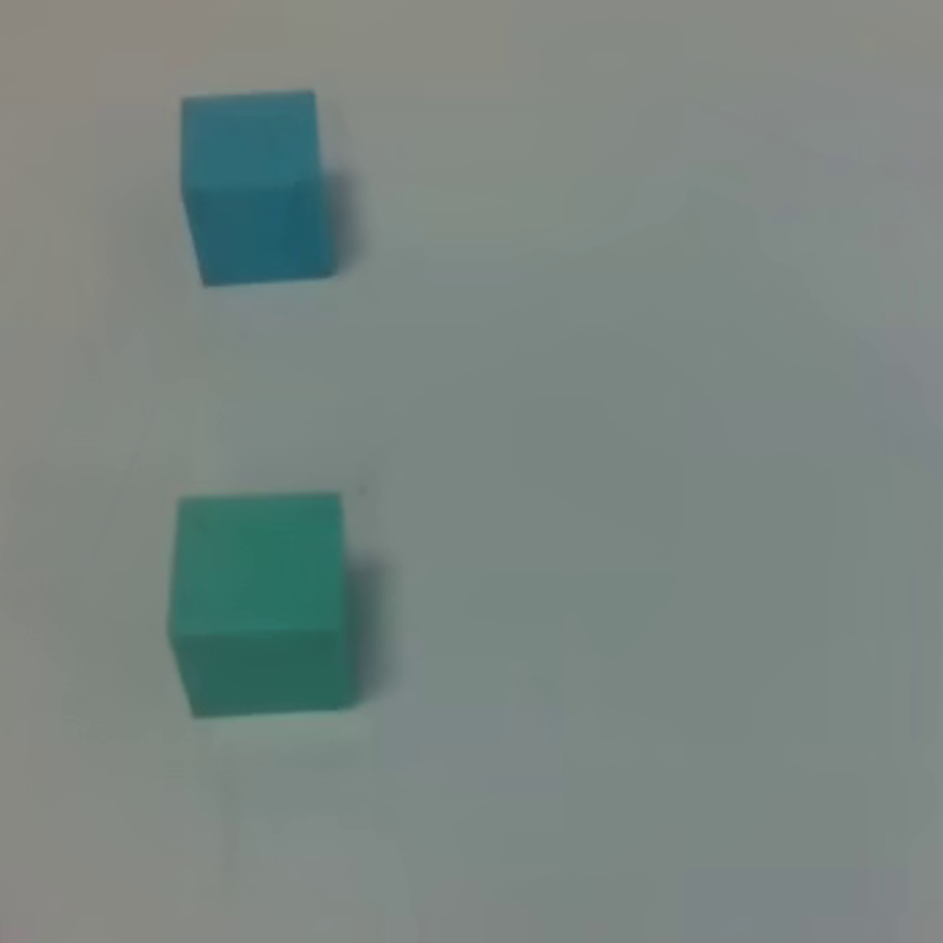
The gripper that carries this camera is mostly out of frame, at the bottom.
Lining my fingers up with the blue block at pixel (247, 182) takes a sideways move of 6.8 centimetres left.
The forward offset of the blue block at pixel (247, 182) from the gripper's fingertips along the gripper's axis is 37.7 centimetres.
